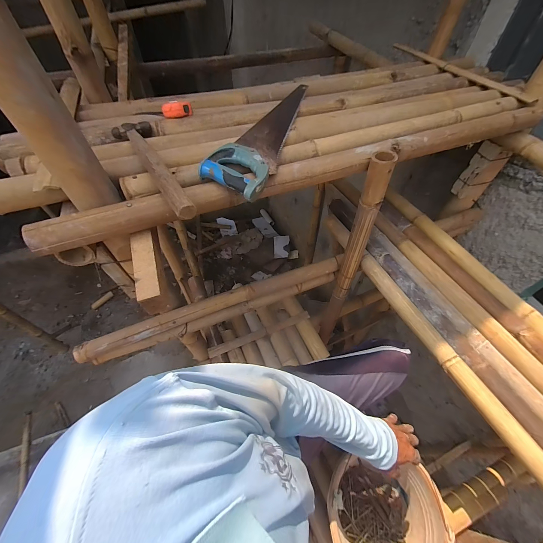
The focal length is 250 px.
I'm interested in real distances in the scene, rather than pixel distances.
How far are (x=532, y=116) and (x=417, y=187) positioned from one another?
602 millimetres

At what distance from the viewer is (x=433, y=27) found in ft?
3.370

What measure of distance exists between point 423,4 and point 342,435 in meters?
1.623

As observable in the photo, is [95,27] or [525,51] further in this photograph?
[95,27]

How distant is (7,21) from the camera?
0.947 feet

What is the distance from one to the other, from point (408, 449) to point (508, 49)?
135.5 centimetres

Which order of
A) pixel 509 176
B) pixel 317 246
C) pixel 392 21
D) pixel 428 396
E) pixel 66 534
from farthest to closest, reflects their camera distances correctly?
1. pixel 317 246
2. pixel 428 396
3. pixel 392 21
4. pixel 509 176
5. pixel 66 534

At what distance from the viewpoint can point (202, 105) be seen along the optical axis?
68.2 cm

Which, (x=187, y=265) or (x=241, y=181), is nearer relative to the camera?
(x=241, y=181)

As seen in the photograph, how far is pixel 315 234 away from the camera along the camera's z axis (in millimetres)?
2655

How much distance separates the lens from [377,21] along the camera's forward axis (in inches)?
51.08

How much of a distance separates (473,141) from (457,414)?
5.487 feet

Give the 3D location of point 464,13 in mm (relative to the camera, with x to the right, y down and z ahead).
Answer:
(700, -935, 912)

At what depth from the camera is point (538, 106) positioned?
0.715 meters

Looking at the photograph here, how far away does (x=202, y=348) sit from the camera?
101.4 cm

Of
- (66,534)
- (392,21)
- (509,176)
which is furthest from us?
(392,21)

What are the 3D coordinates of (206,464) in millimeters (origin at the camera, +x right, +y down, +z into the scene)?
(-44, 131, 171)

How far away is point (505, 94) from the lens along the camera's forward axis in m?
0.749

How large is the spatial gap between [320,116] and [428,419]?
2138mm

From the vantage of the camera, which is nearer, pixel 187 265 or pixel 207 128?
pixel 207 128

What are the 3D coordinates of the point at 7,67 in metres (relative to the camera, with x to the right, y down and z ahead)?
(-0.314, -0.242, 0.298)

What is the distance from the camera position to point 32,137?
354 millimetres

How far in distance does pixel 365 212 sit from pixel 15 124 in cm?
64.7
